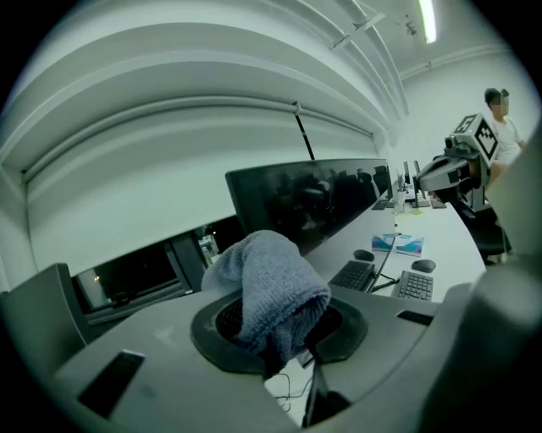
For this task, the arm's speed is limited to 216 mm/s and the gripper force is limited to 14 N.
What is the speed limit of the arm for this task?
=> 216 mm/s
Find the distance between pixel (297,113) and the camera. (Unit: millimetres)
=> 734
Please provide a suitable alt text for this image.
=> Fisheye view of a bluish-grey cloth near a computer workstation in an office.
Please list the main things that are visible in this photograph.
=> Cloth, monitors, keyboard, mouse, desk, window blind, person
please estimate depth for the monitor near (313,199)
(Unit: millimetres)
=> 143
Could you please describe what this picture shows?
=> A wide-angle view of an office shows a bluish-grey cloth in front of a row of white desks with monitors and a keyboard, with a person in the background.
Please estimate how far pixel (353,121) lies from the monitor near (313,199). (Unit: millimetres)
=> 1617
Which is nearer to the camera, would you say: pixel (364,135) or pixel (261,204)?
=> pixel (261,204)
